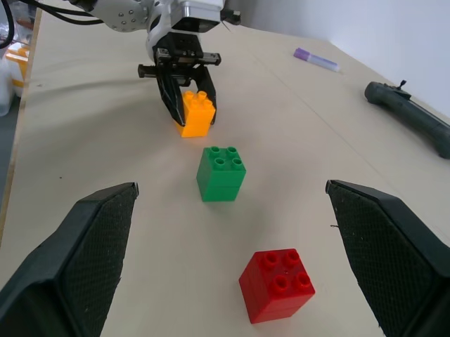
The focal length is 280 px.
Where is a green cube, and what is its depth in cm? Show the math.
Position in the image: (221, 168)
Edge pixels: (221, 148), (221, 200)
Apparent size = 200 - 148 = 52 px
Actual size ≈ 4.6 cm
Distance = focal length × actual size / apparent size = 280 × 4.6 / 52 = 24.8 cm
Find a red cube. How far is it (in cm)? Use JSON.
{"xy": [274, 281], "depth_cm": 16.2}
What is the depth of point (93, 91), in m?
0.34
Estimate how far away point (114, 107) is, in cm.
32.8
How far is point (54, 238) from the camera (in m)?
0.06
